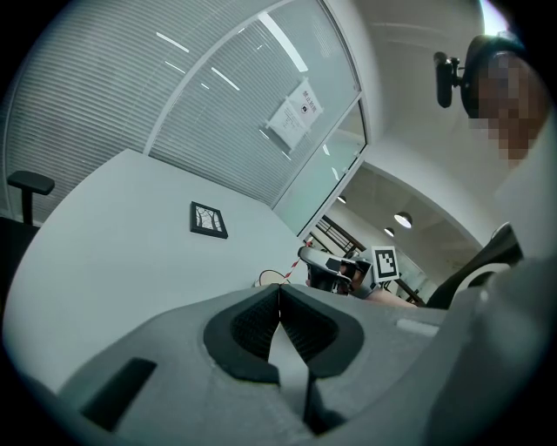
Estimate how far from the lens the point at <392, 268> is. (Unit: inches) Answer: about 8 in
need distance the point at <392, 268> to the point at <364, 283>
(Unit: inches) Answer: about 3 in
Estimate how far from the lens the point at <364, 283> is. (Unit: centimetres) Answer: about 19 cm
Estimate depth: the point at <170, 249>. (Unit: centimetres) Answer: about 23 cm
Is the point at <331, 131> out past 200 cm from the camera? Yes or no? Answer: no
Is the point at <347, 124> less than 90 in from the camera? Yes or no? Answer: yes
